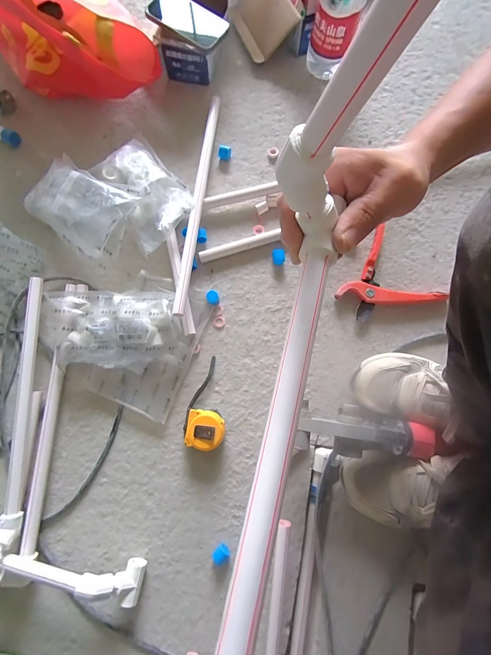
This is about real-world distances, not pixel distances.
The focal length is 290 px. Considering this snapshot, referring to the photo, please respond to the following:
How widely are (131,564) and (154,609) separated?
0.084m

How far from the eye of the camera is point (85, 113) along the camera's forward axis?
0.641 metres

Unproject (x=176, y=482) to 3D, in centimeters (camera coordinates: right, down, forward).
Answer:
(-11.9, 26.7, 50.6)

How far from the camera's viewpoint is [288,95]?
2.091 feet

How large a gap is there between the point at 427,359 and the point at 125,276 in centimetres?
58.2

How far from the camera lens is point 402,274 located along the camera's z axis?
1.876 feet

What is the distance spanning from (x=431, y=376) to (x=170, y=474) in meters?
0.463

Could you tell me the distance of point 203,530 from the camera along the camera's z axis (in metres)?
0.494

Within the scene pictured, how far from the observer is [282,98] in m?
0.639

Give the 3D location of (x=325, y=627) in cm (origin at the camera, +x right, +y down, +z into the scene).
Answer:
(12.6, 47.0, 46.0)

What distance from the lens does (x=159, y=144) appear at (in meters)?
0.630

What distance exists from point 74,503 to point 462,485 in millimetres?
597

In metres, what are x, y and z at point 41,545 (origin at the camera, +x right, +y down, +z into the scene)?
(-0.338, 0.361, 0.486)

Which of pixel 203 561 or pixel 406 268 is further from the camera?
pixel 406 268

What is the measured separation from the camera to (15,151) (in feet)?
2.067

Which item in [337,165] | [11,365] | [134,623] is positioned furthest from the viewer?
[11,365]

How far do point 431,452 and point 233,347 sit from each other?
13.90 inches

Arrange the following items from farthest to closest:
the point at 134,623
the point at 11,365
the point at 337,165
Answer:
the point at 11,365 > the point at 134,623 > the point at 337,165

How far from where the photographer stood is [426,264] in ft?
1.886

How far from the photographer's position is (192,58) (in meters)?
0.602

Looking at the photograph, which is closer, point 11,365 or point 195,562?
point 195,562

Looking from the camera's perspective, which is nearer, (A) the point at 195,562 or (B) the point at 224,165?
(A) the point at 195,562

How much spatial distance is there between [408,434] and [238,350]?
30.0 centimetres
